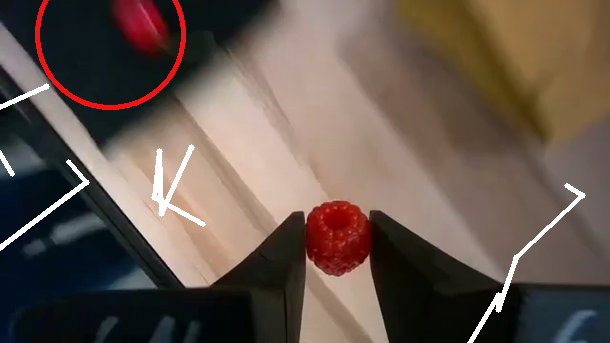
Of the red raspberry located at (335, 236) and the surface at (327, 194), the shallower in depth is the red raspberry located at (335, 236).
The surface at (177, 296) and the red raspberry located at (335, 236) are 65 mm apart.
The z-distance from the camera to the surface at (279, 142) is 176 mm.
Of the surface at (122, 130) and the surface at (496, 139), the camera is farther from the surface at (122, 130).
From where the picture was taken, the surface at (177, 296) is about 35 mm away.
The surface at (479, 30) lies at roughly 124 mm from the camera.
